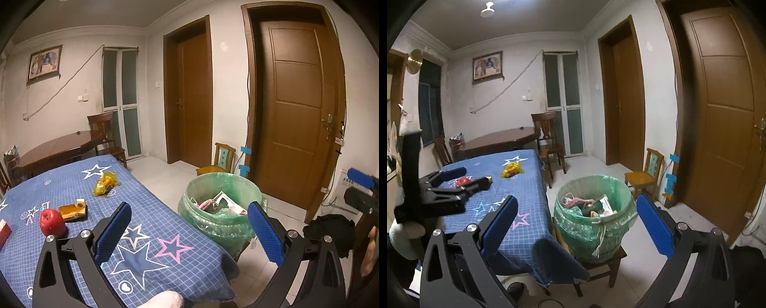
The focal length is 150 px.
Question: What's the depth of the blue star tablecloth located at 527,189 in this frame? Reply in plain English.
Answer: Estimated at 47.0 cm.

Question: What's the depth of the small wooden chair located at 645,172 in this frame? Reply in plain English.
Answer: Estimated at 139.5 cm.

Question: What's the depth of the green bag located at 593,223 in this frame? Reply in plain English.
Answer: Estimated at 32.4 cm.

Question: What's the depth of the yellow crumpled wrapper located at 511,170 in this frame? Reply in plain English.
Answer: Estimated at 57.6 cm.

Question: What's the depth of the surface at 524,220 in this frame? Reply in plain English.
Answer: Estimated at 32.4 cm.

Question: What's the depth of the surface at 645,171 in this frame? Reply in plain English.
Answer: Estimated at 141.4 cm.

